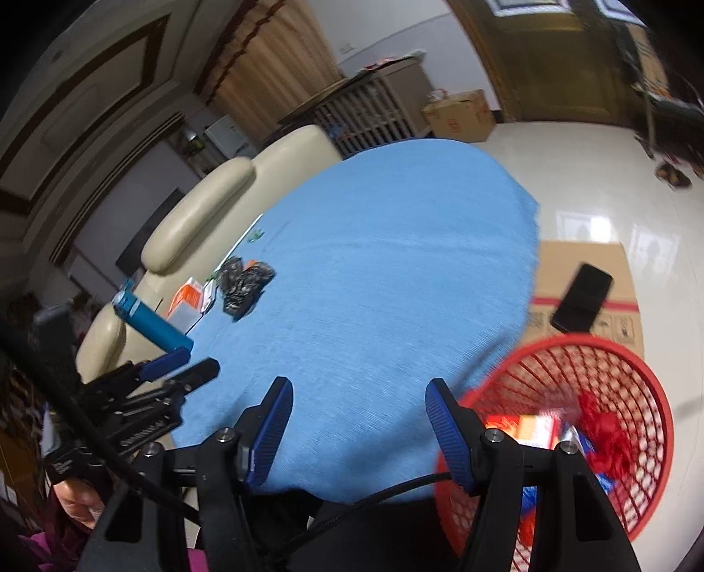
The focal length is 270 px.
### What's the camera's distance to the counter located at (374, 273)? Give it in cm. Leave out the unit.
34.4

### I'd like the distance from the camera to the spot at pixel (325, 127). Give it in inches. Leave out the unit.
85.7

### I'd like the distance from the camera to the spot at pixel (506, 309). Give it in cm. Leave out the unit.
22.6

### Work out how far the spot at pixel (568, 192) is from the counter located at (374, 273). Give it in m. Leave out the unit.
1.385

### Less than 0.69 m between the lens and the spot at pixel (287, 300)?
yes

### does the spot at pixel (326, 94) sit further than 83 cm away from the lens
yes

